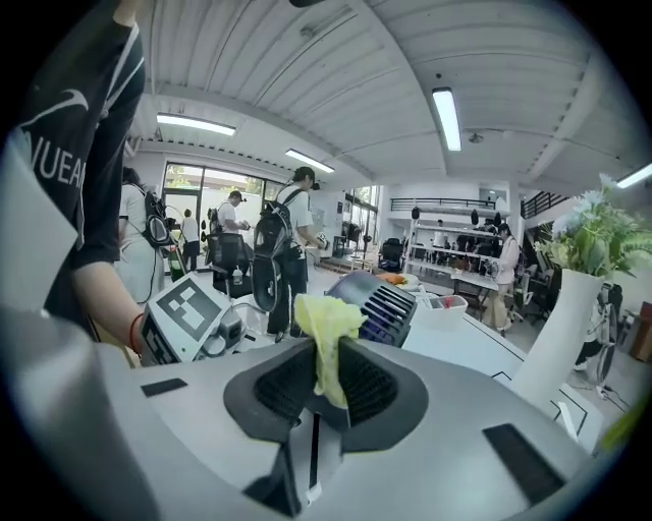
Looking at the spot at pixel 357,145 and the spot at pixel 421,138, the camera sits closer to the spot at pixel 421,138.
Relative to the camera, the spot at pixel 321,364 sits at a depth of ten centimetres.
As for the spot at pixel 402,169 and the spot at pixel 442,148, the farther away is the spot at pixel 402,169.
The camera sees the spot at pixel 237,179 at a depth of three hundred thirty-six centimetres.
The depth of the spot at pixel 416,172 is three hundred sixteen centimetres.
